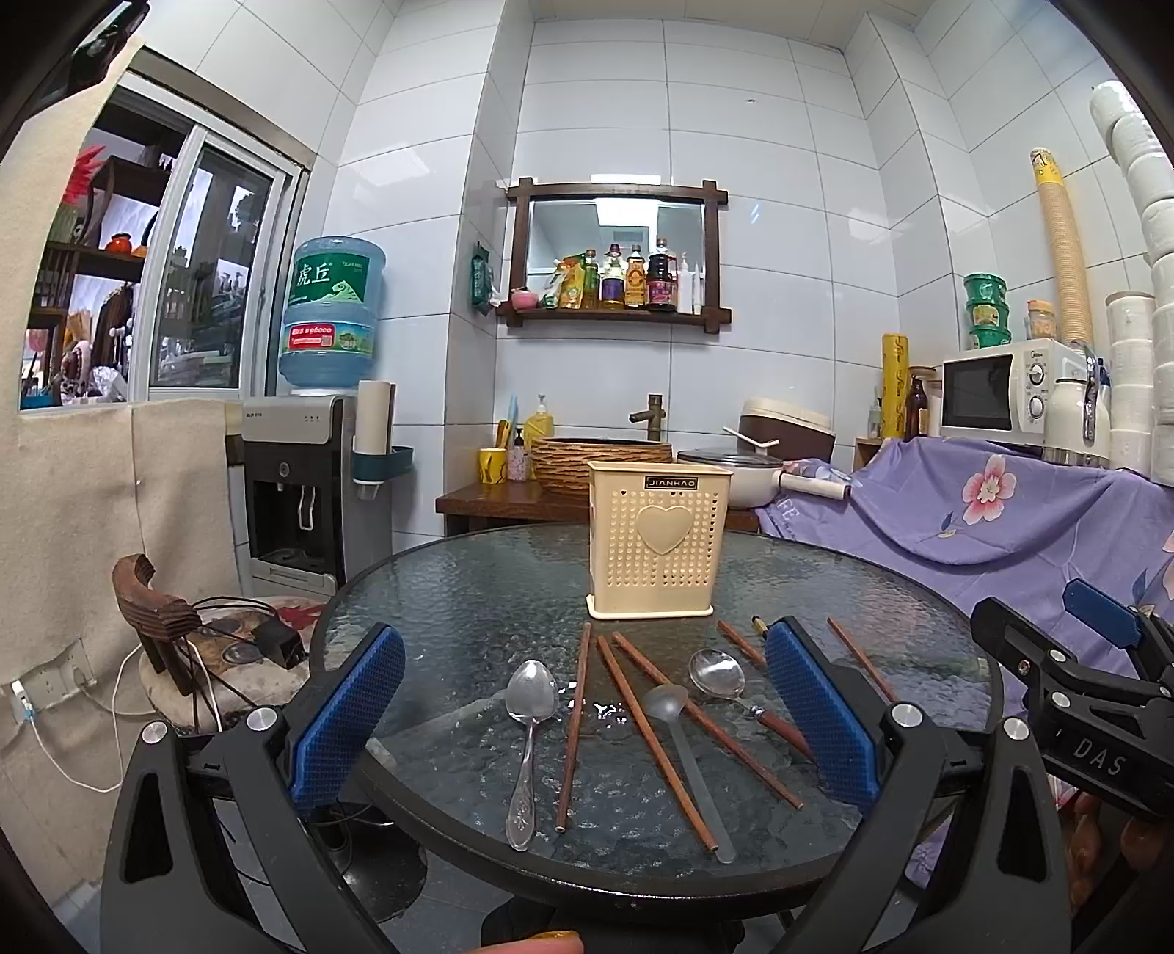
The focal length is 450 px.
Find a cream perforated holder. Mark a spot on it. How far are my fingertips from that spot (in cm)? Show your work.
Where the fingertips would meet: pixel (585, 610), depth ~ 13.1 cm
Cream perforated holder: pixel (658, 518), depth ~ 43.6 cm
Forward = object depth - fingertip depth = 43.6 - 13.1 = 30.5 cm
Right of the fingertips ~ 7.1 cm
Down from the fingertips ~ -1.0 cm
Distance = sqrt(forward**2 + right**2 + down**2) = sqrt(30.5**2 + 7.1**2 + (-1.0)**2) = 31.3 cm
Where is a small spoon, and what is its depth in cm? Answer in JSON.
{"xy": [532, 700], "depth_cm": 28.3}
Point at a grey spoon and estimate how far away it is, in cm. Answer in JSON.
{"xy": [662, 704], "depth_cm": 28.8}
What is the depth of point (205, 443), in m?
0.793
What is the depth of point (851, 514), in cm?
91.7
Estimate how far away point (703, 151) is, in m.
1.292
